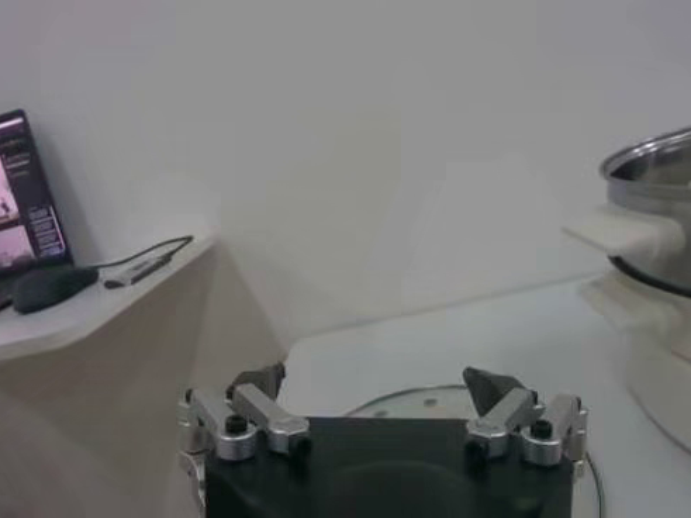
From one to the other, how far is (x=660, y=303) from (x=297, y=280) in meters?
0.535

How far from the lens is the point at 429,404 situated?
0.495 metres

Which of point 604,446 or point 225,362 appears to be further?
point 225,362

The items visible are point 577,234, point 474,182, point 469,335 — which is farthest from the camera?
point 474,182

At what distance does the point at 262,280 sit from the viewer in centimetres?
76.4

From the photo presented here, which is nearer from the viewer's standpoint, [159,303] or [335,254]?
[335,254]

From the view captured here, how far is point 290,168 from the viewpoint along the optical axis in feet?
2.325

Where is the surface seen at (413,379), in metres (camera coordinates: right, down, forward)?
(0.081, 0.143, 0.551)

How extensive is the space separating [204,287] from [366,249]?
0.927ft

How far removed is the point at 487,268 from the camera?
0.703 metres

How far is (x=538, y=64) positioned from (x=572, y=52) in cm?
4.4

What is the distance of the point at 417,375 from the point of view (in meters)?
0.559

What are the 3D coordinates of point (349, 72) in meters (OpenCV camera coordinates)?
(0.006, -0.264, 0.661)

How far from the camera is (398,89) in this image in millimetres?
657

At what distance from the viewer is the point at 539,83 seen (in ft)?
2.061

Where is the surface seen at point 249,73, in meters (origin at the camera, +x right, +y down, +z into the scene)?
(-0.139, -0.269, 0.681)

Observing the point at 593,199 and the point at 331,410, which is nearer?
the point at 331,410

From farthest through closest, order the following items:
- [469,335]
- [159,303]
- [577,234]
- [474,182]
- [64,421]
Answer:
[64,421] → [159,303] → [474,182] → [469,335] → [577,234]

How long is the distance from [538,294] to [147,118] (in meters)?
0.647

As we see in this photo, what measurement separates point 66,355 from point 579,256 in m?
0.898

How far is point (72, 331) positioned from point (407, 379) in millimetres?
358

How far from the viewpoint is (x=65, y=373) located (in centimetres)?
87.2

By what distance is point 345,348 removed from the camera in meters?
0.684
